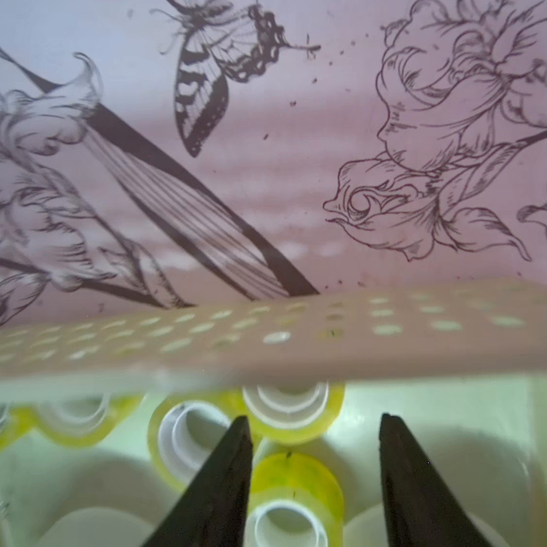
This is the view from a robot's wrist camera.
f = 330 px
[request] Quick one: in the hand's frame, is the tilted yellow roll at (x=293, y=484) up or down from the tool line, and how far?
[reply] Down by 2.3 in
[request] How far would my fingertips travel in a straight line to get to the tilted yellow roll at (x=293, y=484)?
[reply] Around 2.5 in
